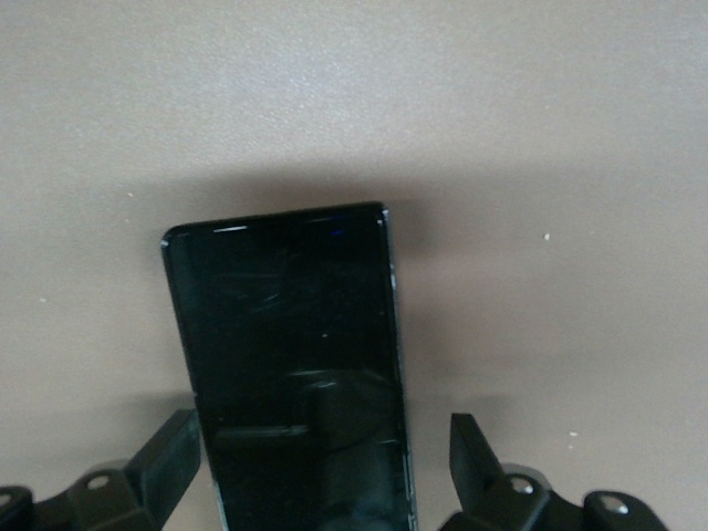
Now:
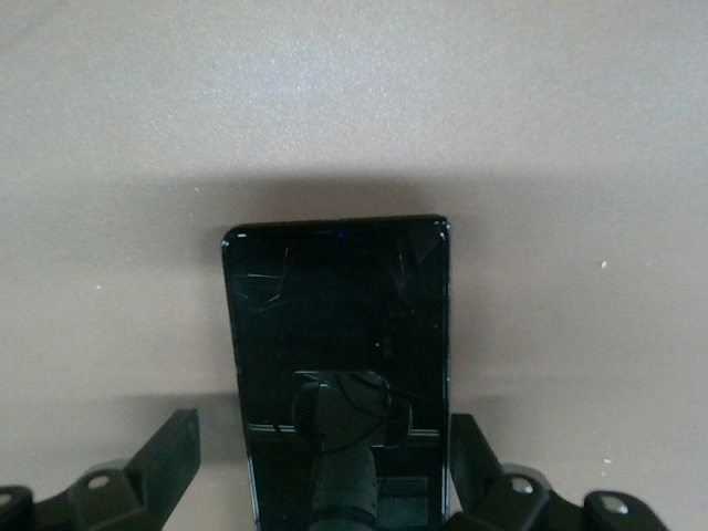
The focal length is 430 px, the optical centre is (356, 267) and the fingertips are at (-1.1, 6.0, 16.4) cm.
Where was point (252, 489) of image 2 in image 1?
[216, 487]
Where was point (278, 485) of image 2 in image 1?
[240, 481]
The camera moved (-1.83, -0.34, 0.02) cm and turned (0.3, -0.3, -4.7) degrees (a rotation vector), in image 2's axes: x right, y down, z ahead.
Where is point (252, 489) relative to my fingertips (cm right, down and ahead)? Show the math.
Match in image 1: (216, 487)
Lens distortion: small
Corrected for the turn = (216, 487) rotated by (-0.3, 0.3, 4.7) degrees = (200, 477)
Parallax in x = 200 - 252 = -52 px
Pixels from centre = 200 - 356 = -156 px
Depth = (focal length * move right - pixels from centre * move ahead) / parallax = (430 * (-1.83) - (-156) * 0.02) / (-52) = (-786.9 - (-3.12)) / (-52) = -783.78 / (-52) = 15.1 cm
Right of the camera = (x - centre x) * depth / focal length = (252 - 356) * 15.1 / 430 = -3.7 cm
Down from the camera = (y - centre y) * depth / focal length = (489 - 267) * 15.1 / 430 = 7.8 cm
Offset = (right, down, depth) - fingertips = (-3.7, 7.8, 15.1) - (-1.1, 6.0, 16.4) = (-2.6, 1.8, -1.3) cm
Between the fingers? maybe
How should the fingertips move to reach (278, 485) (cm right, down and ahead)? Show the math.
Match in image 1: (240, 481)
Lens distortion: small
Corrected for the turn = (240, 481) rotated by (-0.3, 0.3, 4.7) degrees = (225, 473)
Parallax in x = 225 - 278 = -53 px
Pixels from centre = 225 - 356 = -131 px
Depth = (focal length * move right - pixels from centre * move ahead) / parallax = (430 * (-1.83) - (-131) * 0.02) / (-53) = (-786.9 - (-2.62)) / (-53) = -784.28 / (-53) = 14.8 cm
Right of the camera = (x - centre x) * depth / focal length = (278 - 356) * 14.8 / 430 = -2.7 cm
Down from the camera = (y - centre y) * depth / focal length = (485 - 267) * 14.8 / 430 = 7.5 cm
Offset = (right, down, depth) - fingertips = (-2.7, 7.5, 14.8) - (-1.1, 6.0, 16.4) = (-1.6, 1.5, -1.6) cm
Between the fingers? maybe
